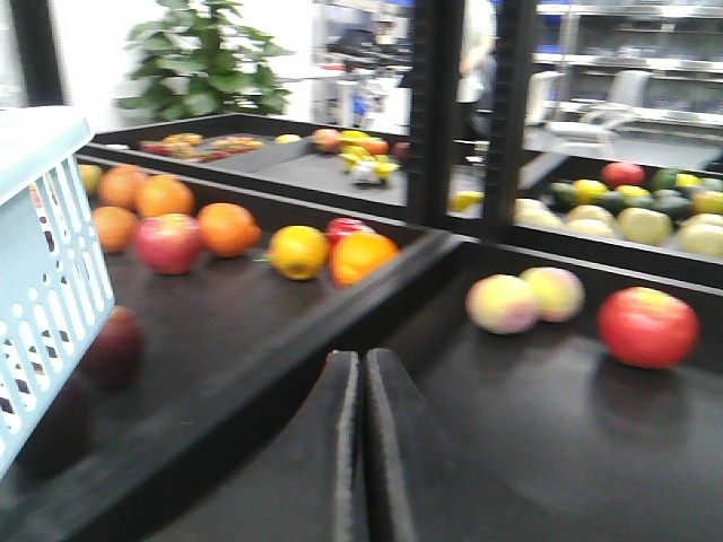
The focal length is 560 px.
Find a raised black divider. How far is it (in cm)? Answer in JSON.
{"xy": [282, 363], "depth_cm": 52.5}
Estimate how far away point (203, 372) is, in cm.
62.2
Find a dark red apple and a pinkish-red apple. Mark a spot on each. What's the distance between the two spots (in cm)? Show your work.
Dark red apple: pixel (113, 343), depth ≈ 55.5 cm
Pinkish-red apple: pixel (167, 243), depth ≈ 82.8 cm
Difference in the image plane ≈ 11.2 cm
Depth difference = 82.8 − 55.5 = 27.3 cm
Total distance = √(difference in the image plane² + depth difference²) = √(11.2² + 27.3²) = 29.5 cm
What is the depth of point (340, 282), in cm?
80.5
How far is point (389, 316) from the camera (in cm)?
67.3
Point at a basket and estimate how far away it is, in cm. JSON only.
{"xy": [50, 271], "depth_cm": 34.1}
